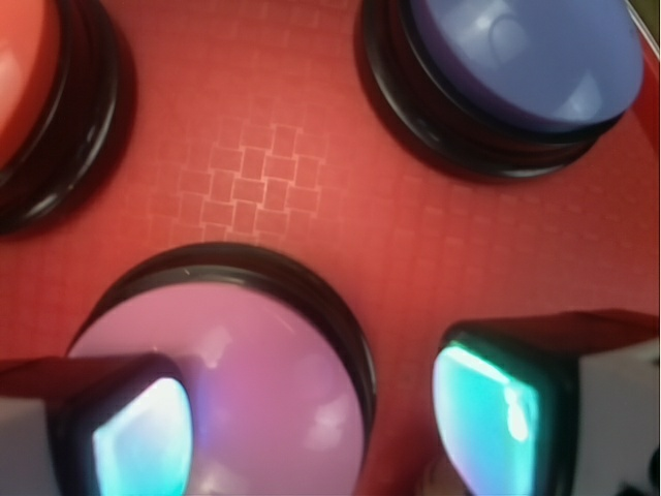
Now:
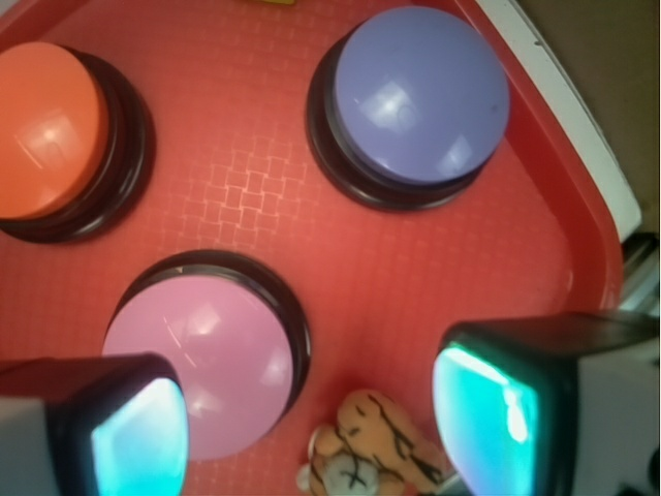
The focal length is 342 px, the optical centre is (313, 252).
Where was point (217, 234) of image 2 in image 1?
[229, 219]
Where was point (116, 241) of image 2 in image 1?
[80, 233]
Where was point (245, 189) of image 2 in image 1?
[269, 151]
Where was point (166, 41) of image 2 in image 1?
out of view
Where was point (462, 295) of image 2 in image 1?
[580, 301]
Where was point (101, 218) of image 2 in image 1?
[54, 196]
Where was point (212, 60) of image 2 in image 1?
out of view
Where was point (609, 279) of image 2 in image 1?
out of view
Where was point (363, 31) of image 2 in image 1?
out of view
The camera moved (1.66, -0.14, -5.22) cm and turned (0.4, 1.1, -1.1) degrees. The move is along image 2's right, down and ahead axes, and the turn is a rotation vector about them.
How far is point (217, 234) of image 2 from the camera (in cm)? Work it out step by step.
Same point in image 1: (229, 219)
Lens distortion: small
Without the rotation = (229, 219) rotated by (-0.4, -1.1, 1.1) degrees = (223, 220)
Shift in y = 220 - 234 = -14 px
Pixels from centre = 220 - 252 = -32 px
Depth = (focal length * move down - pixels from centre * move ahead) / shift = (342 * (-0.14) - (-32) * (-5.22)) / (-14) = (-47.88 - 167.04) / (-14) = -214.92 / (-14) = 15.4 cm
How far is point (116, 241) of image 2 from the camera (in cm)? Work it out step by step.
Same point in image 1: (80, 233)
Lens distortion: too large to triangulate
Estimated depth: about 15.3 cm
